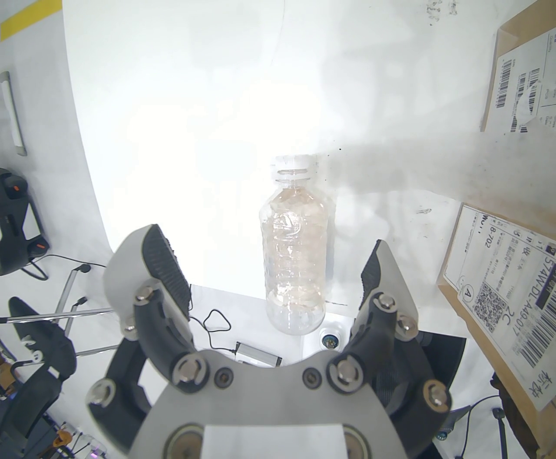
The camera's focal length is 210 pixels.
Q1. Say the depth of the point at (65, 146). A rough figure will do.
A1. 109 cm.

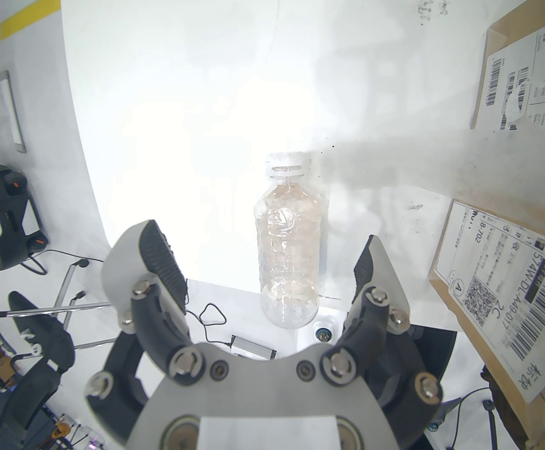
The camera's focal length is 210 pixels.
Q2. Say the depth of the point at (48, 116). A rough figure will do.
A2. 104 cm.

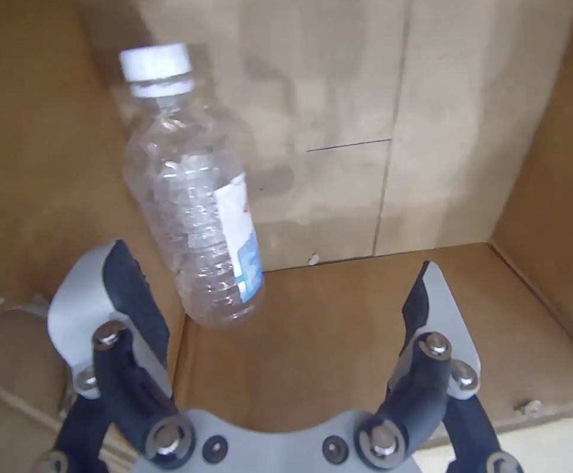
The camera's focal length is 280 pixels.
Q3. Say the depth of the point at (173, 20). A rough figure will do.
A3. 16 cm.

